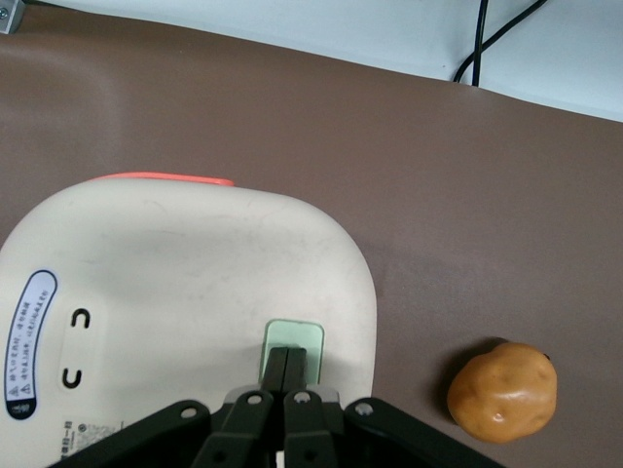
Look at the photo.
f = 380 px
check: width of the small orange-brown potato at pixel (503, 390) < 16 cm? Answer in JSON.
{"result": true}
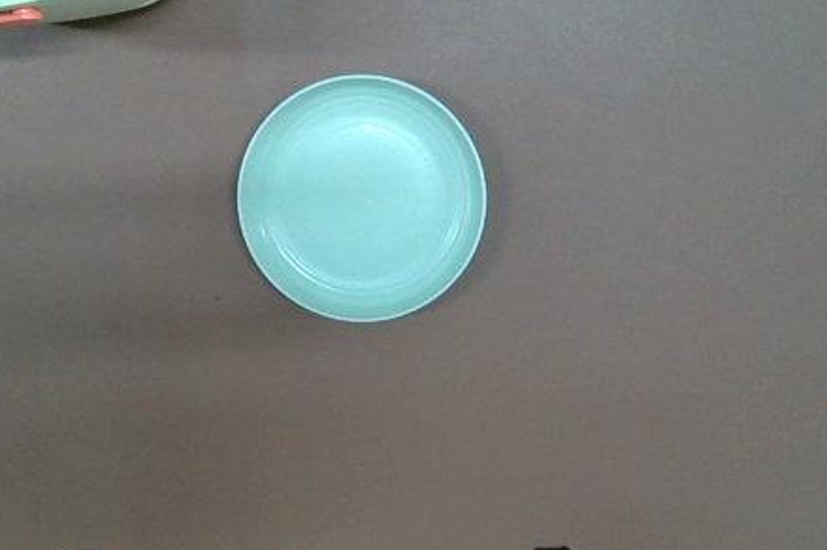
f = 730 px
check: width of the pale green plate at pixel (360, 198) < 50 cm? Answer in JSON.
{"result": true}
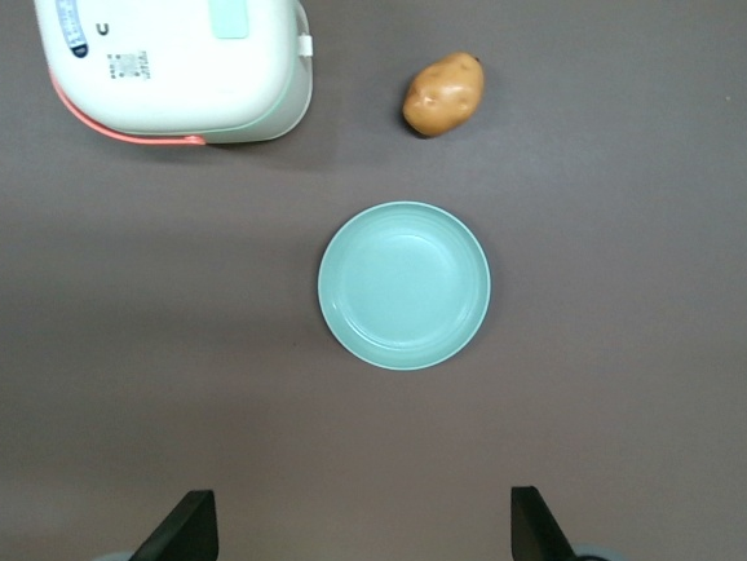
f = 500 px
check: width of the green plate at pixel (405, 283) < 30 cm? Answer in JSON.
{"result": true}
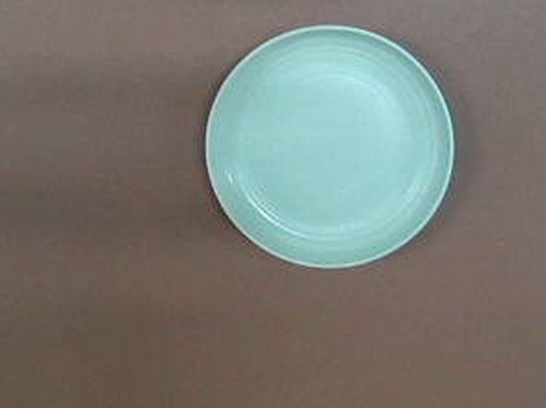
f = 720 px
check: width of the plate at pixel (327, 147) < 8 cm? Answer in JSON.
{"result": false}
